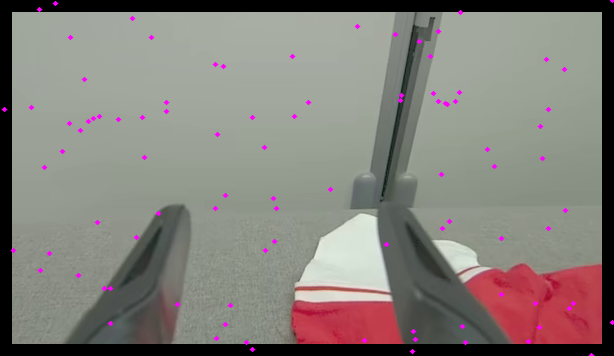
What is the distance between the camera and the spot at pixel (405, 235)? 0.095 m
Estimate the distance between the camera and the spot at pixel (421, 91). 0.757 m
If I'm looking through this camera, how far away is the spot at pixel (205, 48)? 0.674 m
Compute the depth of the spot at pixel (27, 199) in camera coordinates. 0.751 m
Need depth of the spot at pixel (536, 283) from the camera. 0.343 m
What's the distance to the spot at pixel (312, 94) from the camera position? 0.734 m
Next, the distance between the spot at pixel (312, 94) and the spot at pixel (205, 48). 0.174 m
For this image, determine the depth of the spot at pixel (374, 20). 0.690 m
